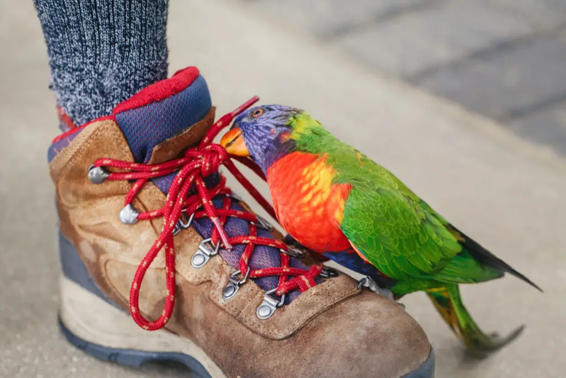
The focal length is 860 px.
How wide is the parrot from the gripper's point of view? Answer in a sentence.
From the image, the width of the parrot is estimated at 6.6 centimeters.
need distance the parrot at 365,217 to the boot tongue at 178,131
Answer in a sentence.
The Euclidean distance from the parrot at 365,217 to the boot tongue at 178,131 measures 13.8 centimeters.
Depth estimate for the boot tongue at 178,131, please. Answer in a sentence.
The camera is separated from the boot tongue at 178,131 by 56.7 centimeters.
